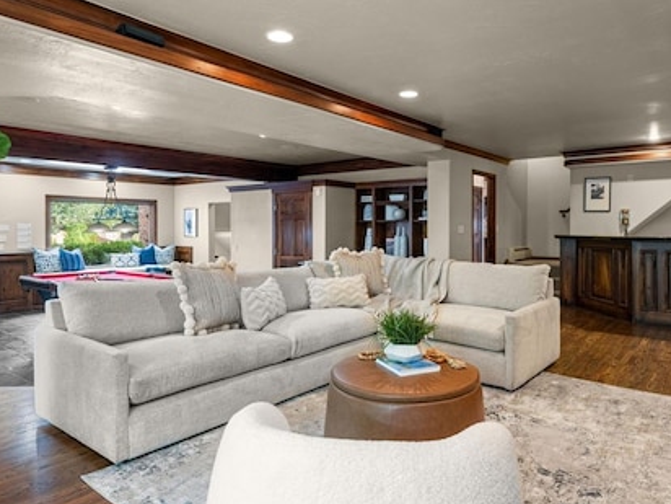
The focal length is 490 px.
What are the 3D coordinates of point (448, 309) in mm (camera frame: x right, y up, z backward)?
(1023, -503, -4311)

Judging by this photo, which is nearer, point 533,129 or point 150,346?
point 150,346

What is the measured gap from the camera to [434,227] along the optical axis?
252 inches

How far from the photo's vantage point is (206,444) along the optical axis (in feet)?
9.29

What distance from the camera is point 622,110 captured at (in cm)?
446

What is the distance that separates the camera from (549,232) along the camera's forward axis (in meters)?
9.70

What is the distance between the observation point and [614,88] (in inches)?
148

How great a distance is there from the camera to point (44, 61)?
2.83 m

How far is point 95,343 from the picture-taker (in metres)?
2.84

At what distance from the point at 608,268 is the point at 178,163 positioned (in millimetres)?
6347

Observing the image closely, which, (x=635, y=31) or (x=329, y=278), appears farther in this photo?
(x=329, y=278)

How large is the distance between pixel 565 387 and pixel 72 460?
10.6ft

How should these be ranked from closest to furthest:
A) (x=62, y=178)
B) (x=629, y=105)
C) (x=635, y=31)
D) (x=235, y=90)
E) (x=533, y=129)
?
(x=635, y=31) → (x=235, y=90) → (x=629, y=105) → (x=533, y=129) → (x=62, y=178)

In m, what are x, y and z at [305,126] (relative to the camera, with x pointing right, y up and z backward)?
(-0.27, 1.17, -4.53)

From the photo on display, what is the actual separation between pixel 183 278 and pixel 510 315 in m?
2.36

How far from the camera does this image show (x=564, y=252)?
277 inches

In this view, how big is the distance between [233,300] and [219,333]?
0.33 metres

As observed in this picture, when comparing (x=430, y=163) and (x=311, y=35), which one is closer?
(x=311, y=35)

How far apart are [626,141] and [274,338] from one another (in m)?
5.41

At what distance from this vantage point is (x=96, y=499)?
2.34 meters

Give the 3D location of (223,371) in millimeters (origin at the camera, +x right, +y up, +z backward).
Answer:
(-660, -711, -3052)

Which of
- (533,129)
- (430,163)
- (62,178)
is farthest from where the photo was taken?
(62,178)

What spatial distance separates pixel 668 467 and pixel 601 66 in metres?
2.54
